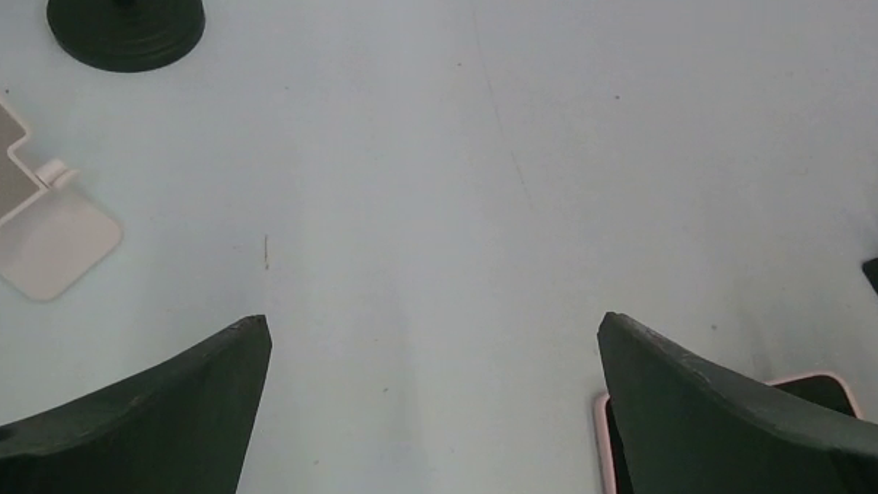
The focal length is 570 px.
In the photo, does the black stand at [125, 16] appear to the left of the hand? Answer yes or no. yes
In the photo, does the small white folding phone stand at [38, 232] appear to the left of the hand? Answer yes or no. yes
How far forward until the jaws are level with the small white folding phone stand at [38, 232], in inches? Something like 6.3in.
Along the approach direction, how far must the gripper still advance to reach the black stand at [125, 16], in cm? That'd be 33.8cm.
